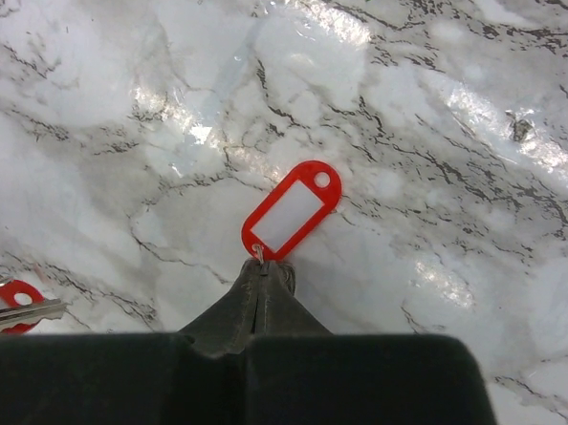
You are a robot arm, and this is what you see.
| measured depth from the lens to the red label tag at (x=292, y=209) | 15.3 cm |
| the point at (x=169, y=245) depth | 17.3 cm |
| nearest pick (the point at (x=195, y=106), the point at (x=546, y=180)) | The point at (x=546, y=180) |
